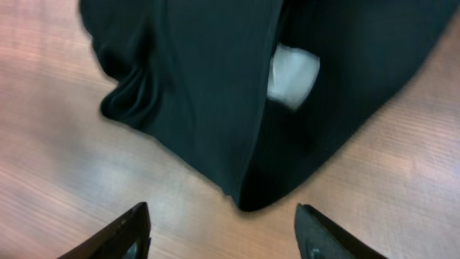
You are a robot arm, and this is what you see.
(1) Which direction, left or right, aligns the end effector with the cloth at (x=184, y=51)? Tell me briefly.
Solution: Looks like left.
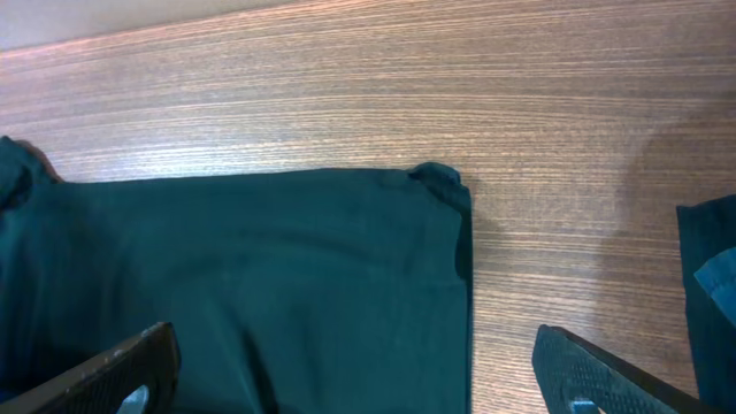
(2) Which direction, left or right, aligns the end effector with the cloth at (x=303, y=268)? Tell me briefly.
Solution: Looks like left.
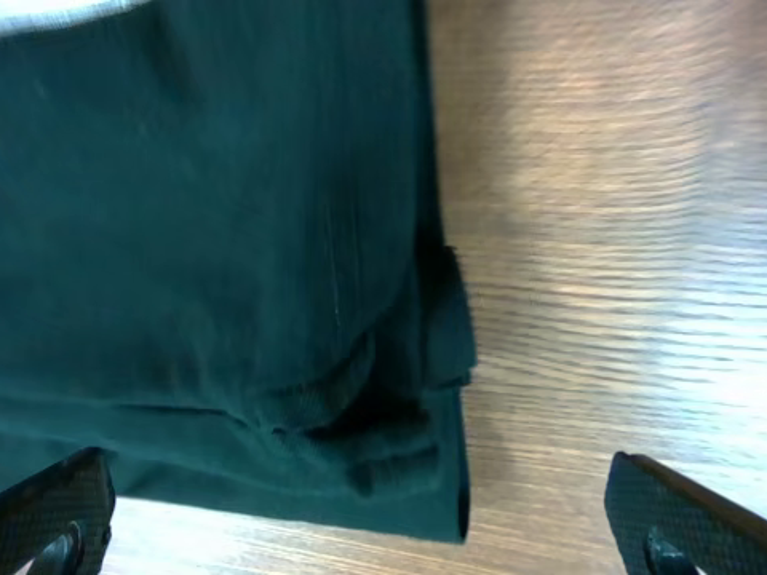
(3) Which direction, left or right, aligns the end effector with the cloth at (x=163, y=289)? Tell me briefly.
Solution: Looks like left.
